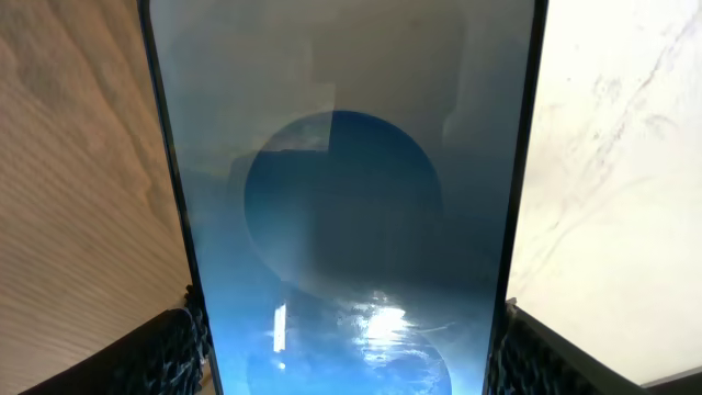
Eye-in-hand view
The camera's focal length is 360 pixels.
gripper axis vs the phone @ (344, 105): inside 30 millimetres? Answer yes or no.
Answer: no
